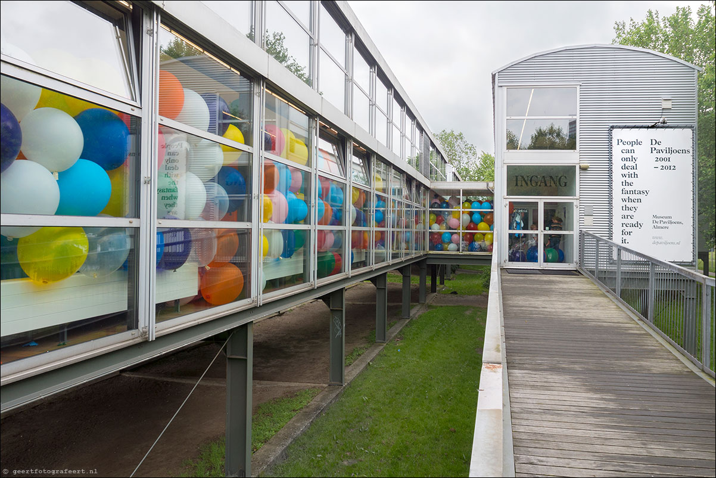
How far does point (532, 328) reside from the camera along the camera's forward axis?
7238mm

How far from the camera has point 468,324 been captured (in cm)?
1670

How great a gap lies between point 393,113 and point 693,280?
10.4 metres

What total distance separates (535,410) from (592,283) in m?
7.16

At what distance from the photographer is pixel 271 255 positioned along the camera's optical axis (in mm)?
6543

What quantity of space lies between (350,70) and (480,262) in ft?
39.1

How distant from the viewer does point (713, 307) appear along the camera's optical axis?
5.18 meters

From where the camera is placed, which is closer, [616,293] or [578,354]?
[578,354]

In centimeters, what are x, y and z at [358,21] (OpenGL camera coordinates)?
(1, 465, -1030)

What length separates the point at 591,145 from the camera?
1352cm

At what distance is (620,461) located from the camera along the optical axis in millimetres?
3682

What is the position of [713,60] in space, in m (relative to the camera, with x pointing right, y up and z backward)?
(21.15, 10.62, -28.72)

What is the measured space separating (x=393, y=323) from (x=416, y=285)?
39.9 feet

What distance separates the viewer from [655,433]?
4.13 metres

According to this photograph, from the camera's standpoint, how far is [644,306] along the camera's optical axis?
766 centimetres

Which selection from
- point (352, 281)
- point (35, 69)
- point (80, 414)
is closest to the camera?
point (35, 69)

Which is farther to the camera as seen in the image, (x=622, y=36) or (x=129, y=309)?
(x=622, y=36)

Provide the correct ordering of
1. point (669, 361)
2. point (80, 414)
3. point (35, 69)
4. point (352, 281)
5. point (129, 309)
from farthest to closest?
point (352, 281)
point (80, 414)
point (669, 361)
point (129, 309)
point (35, 69)

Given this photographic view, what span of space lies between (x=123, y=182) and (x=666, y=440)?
4927 mm

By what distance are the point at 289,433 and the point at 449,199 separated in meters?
15.2

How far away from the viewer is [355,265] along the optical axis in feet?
35.9

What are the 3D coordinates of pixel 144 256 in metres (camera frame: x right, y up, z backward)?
(-1.77, -0.15, -4.01)

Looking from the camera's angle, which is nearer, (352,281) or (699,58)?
(352,281)
